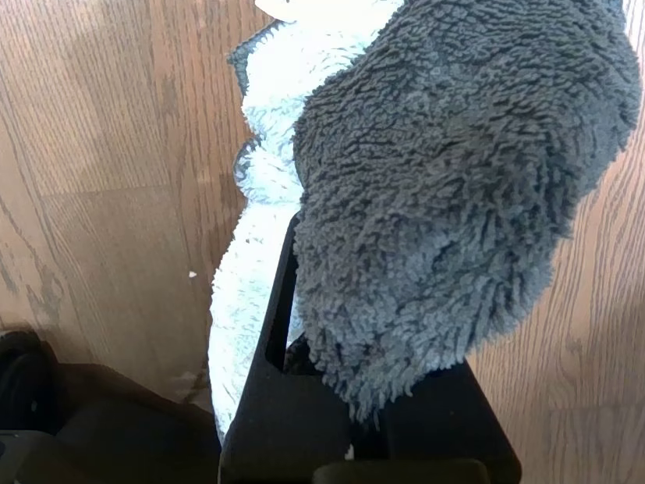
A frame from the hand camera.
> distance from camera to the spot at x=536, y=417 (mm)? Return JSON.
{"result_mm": 617}
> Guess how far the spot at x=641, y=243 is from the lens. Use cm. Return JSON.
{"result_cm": 52.6}
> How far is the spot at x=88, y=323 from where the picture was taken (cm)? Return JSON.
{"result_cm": 52.3}
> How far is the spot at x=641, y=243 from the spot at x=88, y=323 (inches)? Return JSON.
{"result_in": 23.1}
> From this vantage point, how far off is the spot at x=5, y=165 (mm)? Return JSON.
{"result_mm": 446}
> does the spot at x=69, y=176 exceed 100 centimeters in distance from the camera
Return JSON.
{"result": false}
